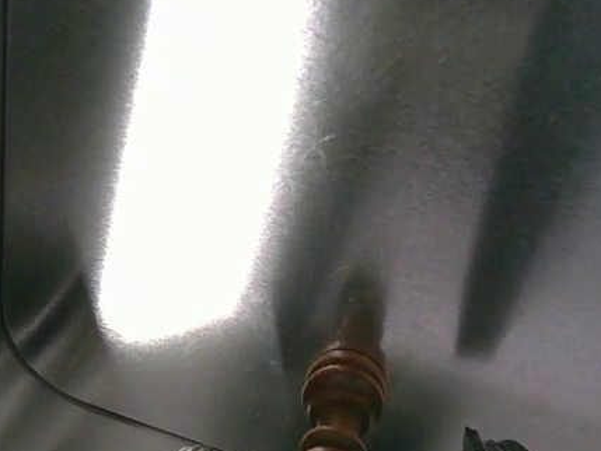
Which is nearer to the camera, would you say: the surface at (591,395) or the surface at (503,0)? surface at (503,0)
Which is nearer to the camera, would you say: the surface at (55,65) or the surface at (166,413)? surface at (55,65)
What's the distance to the surface at (147,307) from the camera position? Answer in meters. 0.115
Estimate the camera's range to the surface at (545,322). Answer in meters. 0.100
Need depth of the surface at (69,81) from the camera. Answer in meters. 0.098
